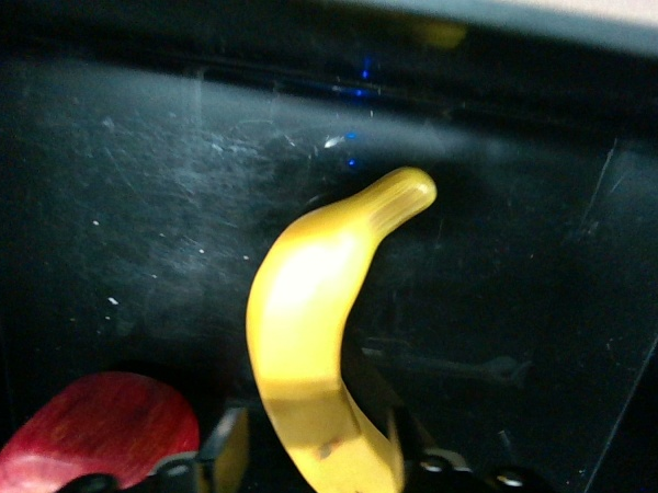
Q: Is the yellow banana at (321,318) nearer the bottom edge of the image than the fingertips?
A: No.
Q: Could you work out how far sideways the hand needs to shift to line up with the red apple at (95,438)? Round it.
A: Left 8cm.
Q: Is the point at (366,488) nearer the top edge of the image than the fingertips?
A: No.
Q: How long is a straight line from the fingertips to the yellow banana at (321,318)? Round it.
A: ~4cm.
